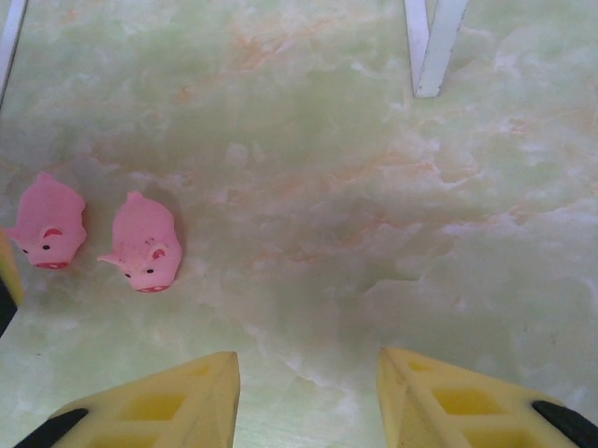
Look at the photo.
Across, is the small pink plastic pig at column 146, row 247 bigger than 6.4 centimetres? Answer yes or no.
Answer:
no
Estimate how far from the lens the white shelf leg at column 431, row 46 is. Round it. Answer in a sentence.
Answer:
The estimated depth of the white shelf leg at column 431, row 46 from the camera is 16 centimetres.
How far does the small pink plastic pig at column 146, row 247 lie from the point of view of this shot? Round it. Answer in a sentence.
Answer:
The small pink plastic pig at column 146, row 247 lies at roughly 17 centimetres from the camera.
